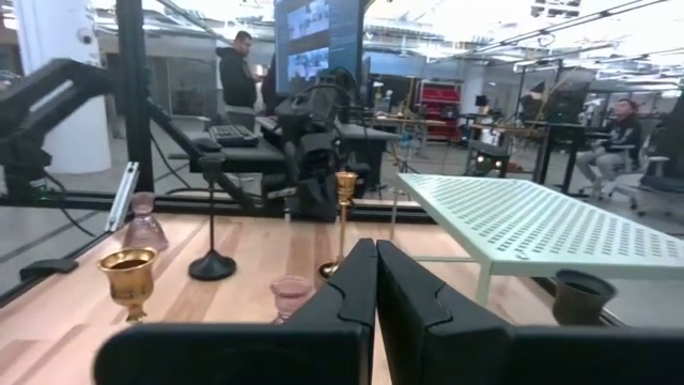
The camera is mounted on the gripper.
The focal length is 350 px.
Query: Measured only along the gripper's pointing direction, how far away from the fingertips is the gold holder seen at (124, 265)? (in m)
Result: 0.095
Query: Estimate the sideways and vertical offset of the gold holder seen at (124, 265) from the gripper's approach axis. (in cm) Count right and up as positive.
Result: [-15.1, -6.5]
